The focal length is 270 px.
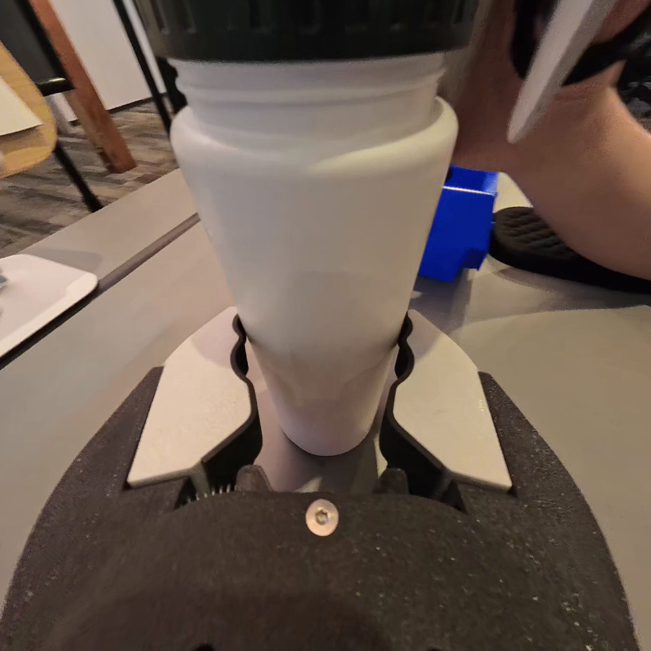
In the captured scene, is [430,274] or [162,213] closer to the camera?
[430,274]

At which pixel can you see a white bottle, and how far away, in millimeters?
(317,218), 58 millimeters

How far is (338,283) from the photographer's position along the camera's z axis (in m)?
0.07

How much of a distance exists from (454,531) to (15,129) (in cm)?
37.4

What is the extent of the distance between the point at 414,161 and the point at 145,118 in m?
5.18

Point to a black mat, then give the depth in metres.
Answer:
(549, 250), 0.300 metres

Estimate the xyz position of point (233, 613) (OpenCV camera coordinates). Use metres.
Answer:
(-0.013, 0.041, 0.039)

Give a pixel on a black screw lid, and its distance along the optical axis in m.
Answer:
(310, 28), 0.040 m

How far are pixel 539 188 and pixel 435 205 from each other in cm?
21.0

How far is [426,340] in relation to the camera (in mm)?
104

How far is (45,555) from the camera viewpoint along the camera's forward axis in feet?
0.15

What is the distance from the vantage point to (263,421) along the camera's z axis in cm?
20.4

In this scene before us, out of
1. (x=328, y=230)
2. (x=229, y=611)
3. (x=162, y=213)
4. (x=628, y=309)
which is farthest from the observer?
(x=162, y=213)

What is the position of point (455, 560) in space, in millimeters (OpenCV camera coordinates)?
(21, 38, 45)

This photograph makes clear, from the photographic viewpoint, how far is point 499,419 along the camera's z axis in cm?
7.3

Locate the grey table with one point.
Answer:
(549, 352)

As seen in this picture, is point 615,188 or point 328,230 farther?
point 615,188

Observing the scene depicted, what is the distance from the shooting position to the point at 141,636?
1.45 inches

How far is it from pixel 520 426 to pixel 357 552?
54 millimetres

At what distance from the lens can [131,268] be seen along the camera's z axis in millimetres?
334

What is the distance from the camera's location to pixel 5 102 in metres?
0.21
